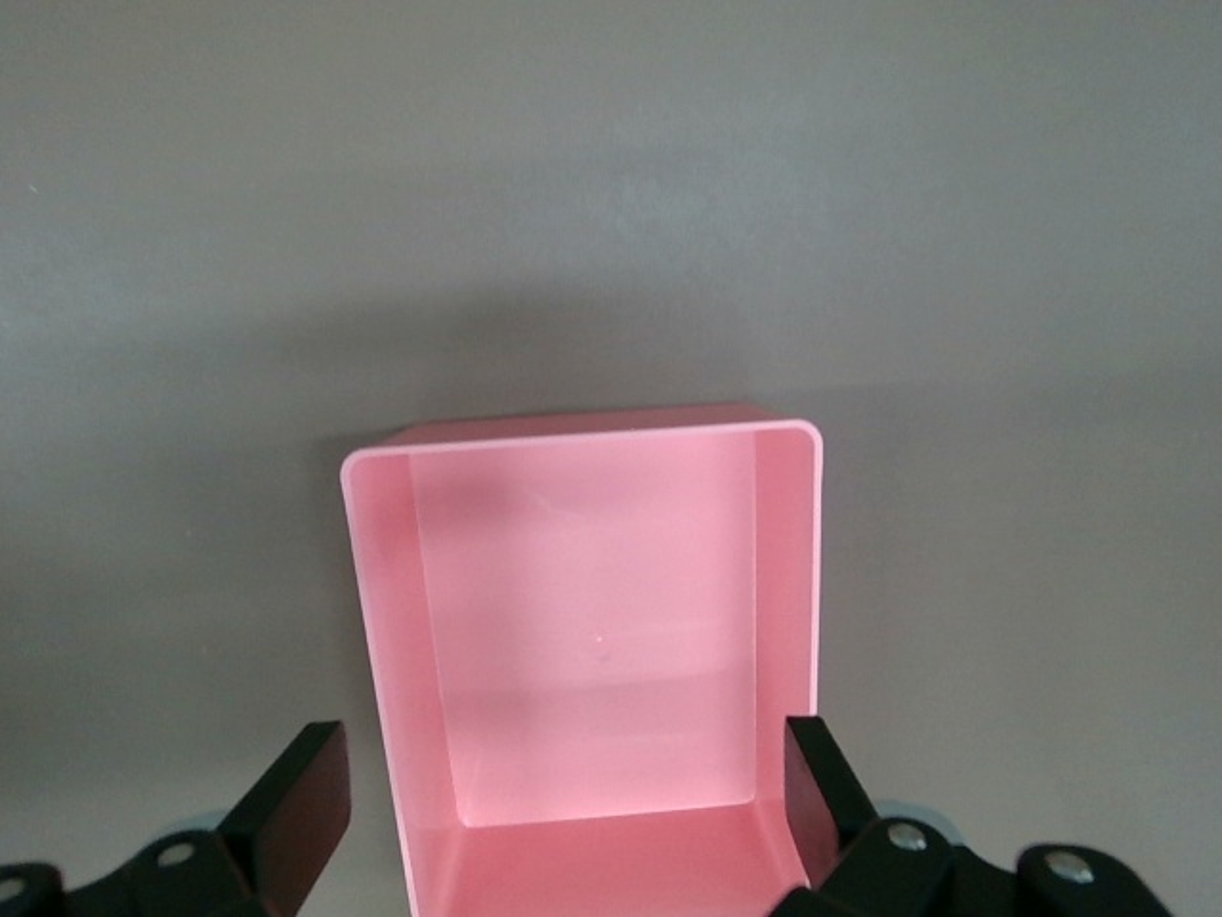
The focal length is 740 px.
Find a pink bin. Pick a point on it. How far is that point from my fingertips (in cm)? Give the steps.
Where the fingertips would meet: at (566, 730), depth ≈ 16.4 cm
Pink bin: at (592, 583), depth ≈ 48.9 cm
Forward = object depth - fingertip depth = 48.9 - 16.4 = 32.5 cm
Right of the fingertips ≈ -0.4 cm
Down from the fingertips ≈ 2.1 cm
Distance = √(forward² + right² + down²) = √(32.5² + (-0.4)² + 2.1²) = 32.6 cm
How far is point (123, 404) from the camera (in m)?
0.440
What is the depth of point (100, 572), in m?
0.468
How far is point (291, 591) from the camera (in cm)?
47.8
